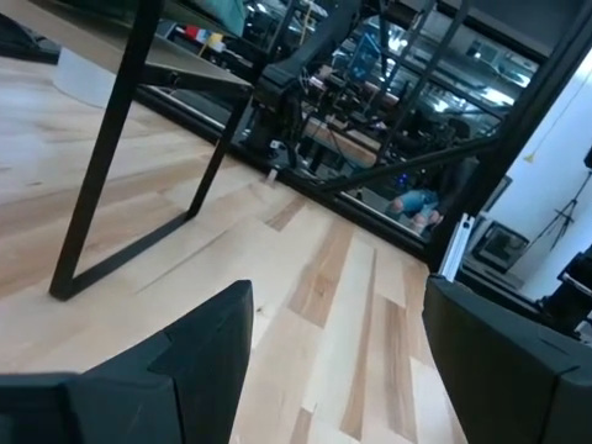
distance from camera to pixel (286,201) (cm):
63.9
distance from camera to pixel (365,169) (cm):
69.6
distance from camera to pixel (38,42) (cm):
64.8
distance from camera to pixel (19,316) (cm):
21.8
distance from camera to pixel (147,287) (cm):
29.1
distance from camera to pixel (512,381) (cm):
6.8
